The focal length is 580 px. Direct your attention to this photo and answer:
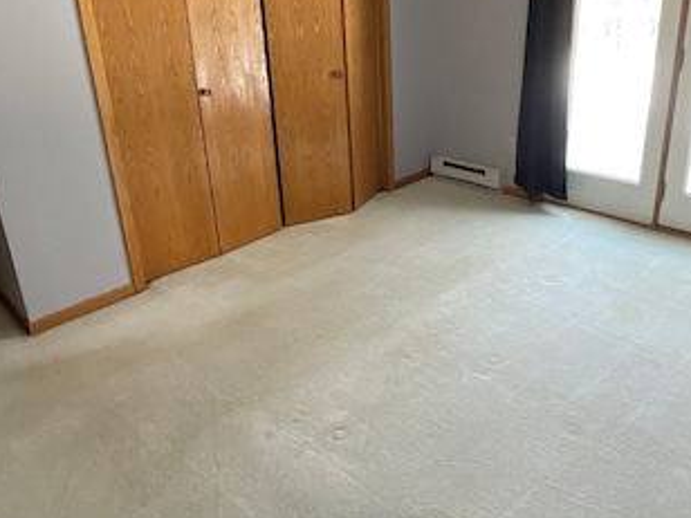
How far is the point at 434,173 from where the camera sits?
4.36 metres

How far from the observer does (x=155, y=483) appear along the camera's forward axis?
1.95 meters

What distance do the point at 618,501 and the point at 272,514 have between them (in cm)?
100

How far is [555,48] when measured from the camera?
325 cm

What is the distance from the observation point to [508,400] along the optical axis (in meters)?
2.15

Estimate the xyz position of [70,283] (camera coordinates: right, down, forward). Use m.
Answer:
(-1.24, 0.09, 2.79)

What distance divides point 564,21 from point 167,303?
8.74 feet

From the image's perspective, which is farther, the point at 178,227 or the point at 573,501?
the point at 178,227

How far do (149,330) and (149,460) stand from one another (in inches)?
31.3

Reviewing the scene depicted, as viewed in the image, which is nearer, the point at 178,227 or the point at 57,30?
the point at 57,30

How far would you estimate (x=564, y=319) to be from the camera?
2.56 m

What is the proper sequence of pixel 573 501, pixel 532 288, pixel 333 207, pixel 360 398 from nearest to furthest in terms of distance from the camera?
pixel 573 501 < pixel 360 398 < pixel 532 288 < pixel 333 207

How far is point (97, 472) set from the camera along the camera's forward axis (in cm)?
200

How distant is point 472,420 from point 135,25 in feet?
7.33

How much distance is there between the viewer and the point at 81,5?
2.43 m

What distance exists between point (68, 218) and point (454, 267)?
185cm

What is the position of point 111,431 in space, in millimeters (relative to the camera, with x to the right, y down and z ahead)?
(-790, 569, 2159)

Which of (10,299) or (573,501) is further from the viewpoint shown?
(10,299)

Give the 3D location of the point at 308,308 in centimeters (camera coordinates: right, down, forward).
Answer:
(-16, 21, 280)

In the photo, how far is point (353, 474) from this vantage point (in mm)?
1916

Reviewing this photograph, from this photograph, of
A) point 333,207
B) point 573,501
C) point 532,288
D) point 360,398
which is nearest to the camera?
point 573,501

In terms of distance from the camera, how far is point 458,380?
2264 mm

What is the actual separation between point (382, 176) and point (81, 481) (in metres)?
2.71
